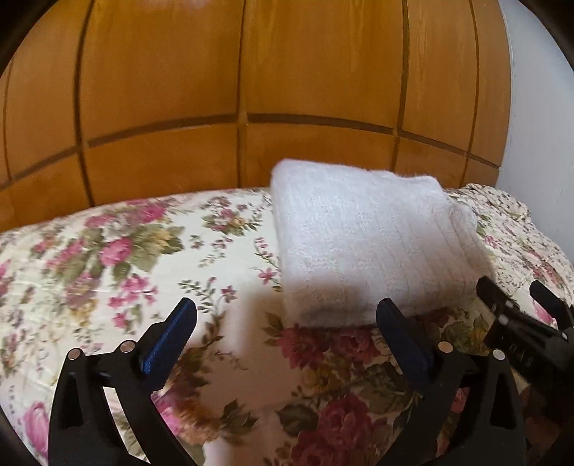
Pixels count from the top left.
* **floral bedspread in frame:** yes
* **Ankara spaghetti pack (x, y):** not visible
* **the white fuzzy knit garment located at (370, 244) ↔ pixel (110, 180) distance:** 21 inches
* **est. distance pixel (409, 339) to pixel (247, 256):** 7 inches
